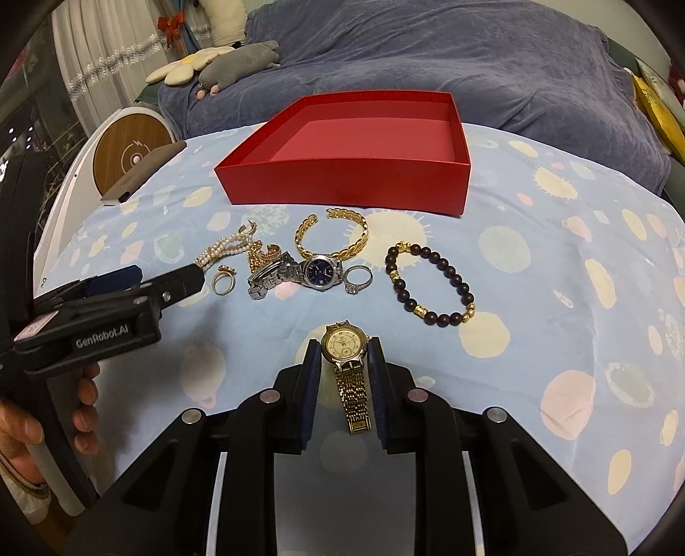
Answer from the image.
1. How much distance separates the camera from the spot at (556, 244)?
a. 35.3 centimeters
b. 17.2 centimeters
b.
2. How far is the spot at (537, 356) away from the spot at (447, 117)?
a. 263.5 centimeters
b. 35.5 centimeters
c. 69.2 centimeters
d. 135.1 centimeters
b.
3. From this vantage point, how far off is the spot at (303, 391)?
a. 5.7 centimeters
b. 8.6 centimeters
b.
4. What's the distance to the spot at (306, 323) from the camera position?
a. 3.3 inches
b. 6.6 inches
b.
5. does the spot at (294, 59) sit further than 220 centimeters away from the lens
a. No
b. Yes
a.
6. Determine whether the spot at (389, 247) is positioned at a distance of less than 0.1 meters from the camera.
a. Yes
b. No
b.
